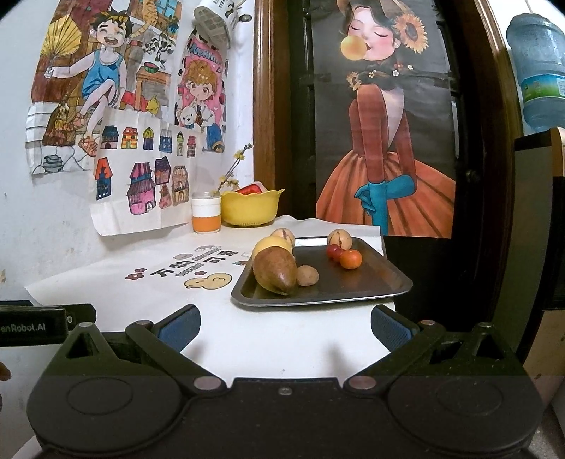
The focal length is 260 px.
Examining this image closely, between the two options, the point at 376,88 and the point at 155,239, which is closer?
the point at 155,239

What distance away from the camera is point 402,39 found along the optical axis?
2.664ft

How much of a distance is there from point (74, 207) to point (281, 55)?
3.017 feet

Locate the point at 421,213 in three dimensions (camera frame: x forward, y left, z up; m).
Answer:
(0.979, -0.557, 0.124)

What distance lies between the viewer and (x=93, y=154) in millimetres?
375

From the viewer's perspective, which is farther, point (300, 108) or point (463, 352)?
point (300, 108)

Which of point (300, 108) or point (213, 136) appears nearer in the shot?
point (213, 136)

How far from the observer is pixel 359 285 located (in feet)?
1.051

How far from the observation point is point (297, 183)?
108.5 cm

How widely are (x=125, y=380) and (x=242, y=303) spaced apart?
213 mm

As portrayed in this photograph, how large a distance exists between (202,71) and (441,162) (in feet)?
3.098

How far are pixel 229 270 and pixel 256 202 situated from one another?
35.1cm

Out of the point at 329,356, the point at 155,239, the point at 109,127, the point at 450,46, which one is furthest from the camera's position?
the point at 450,46

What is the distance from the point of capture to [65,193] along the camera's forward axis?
332 mm

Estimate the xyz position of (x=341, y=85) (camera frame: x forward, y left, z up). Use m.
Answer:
(0.937, -0.232, 0.659)

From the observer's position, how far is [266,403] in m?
0.049

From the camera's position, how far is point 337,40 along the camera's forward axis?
34.88 inches

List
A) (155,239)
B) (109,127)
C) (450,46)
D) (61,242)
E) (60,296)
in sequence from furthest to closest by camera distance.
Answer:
(450,46), (155,239), (109,127), (61,242), (60,296)

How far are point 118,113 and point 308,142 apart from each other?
2.552 feet

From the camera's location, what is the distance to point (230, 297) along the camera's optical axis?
30.1cm

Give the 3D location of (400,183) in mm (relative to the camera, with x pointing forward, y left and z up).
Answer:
(973, -464, 245)

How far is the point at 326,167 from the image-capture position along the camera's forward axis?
1.038m

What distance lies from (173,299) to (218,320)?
0.079 m
